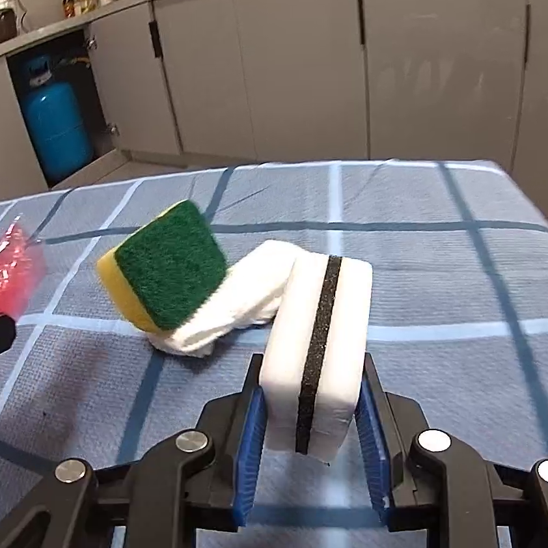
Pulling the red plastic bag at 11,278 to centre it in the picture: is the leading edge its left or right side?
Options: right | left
right
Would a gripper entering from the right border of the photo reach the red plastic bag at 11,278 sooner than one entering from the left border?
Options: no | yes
no
